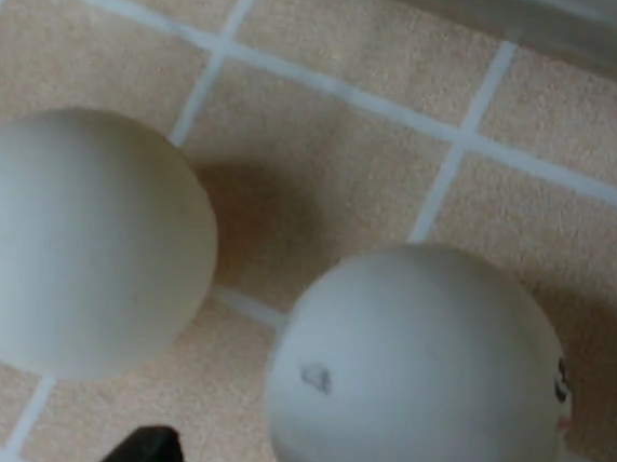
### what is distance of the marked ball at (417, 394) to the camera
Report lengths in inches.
Depth: 4.4 inches.

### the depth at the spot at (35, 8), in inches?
It's about 7.5 inches away.

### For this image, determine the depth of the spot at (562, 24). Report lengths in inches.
Estimated at 2.6 inches.

